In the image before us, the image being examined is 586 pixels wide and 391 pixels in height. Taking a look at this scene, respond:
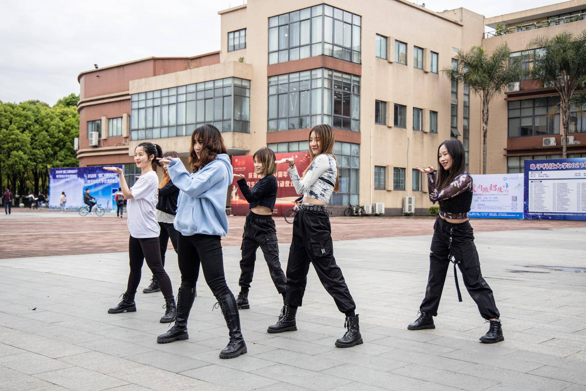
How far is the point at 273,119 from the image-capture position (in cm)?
3656

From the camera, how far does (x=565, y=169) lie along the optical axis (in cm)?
2952

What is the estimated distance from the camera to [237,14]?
3953cm

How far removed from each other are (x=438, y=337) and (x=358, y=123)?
32093 millimetres

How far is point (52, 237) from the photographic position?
16484mm

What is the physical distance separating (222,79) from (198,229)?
34.2 meters

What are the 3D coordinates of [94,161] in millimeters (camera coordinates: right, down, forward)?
(-17835, -3048, 51469)

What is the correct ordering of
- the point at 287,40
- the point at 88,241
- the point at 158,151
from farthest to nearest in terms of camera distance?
the point at 287,40, the point at 88,241, the point at 158,151

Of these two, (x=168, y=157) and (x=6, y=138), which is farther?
(x=6, y=138)

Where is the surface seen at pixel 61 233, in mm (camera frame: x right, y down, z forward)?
(-7417, 1213, 18328)

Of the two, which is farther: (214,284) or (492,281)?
(492,281)

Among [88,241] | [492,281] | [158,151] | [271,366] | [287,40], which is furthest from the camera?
[287,40]

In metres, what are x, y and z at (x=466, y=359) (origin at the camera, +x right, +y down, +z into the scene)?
(1.29, 1.22, 4.27)

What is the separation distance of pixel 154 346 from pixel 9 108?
64.8m

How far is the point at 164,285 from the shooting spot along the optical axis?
5.65 m

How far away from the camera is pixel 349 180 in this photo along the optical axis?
3569 cm

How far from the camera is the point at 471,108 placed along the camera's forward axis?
45.7 metres

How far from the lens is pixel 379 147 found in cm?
3747

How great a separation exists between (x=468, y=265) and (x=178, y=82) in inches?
1483

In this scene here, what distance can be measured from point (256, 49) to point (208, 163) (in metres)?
34.4

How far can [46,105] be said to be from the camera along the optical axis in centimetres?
7381

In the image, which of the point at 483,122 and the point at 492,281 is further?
the point at 483,122

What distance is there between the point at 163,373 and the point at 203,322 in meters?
1.61
